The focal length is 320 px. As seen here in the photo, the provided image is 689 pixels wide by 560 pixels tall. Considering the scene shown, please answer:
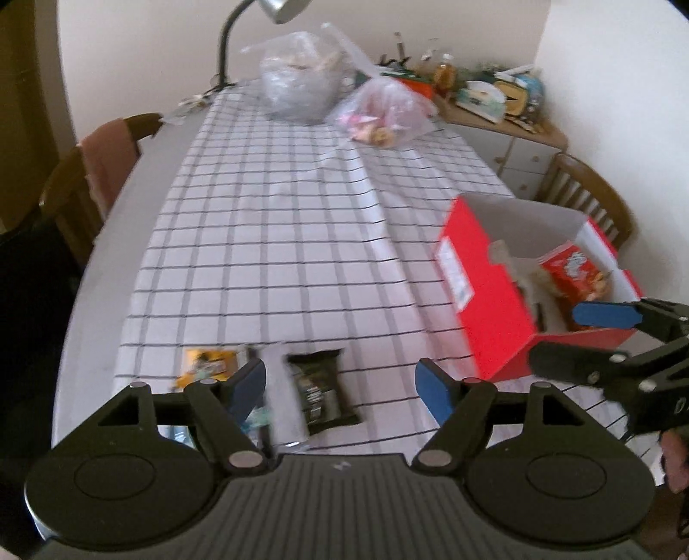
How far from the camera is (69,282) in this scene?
55.1 centimetres

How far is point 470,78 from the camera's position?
931 mm

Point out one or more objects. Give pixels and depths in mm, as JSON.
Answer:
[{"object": "yellow packet", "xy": [211, 366], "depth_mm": 277}, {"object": "red box", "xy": [486, 310], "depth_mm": 318}, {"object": "black snack packet", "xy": [323, 392], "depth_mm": 271}]

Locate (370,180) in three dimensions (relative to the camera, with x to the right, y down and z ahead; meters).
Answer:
(0.051, -0.184, 0.532)

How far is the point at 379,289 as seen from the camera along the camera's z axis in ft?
1.292

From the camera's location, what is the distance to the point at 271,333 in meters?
0.336

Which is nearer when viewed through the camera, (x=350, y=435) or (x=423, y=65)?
(x=350, y=435)

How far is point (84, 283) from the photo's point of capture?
1.103 feet

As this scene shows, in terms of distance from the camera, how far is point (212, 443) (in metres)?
0.064

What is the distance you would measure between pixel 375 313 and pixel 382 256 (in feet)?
0.311

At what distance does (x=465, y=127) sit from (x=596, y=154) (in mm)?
549

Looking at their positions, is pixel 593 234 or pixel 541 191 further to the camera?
pixel 541 191

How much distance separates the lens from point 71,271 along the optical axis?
1.814 feet

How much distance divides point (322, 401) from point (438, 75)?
1000 mm

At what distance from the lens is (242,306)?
0.353 m

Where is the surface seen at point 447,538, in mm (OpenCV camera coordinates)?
(17, 40, 38)

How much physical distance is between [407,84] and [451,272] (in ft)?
1.663
